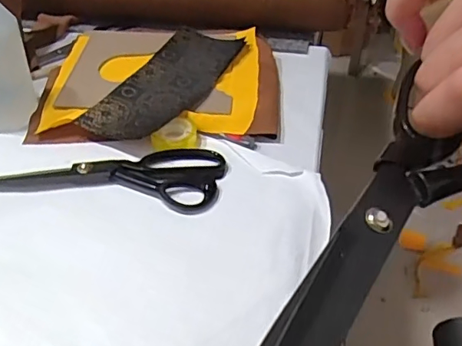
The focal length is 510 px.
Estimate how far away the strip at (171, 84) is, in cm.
63.2
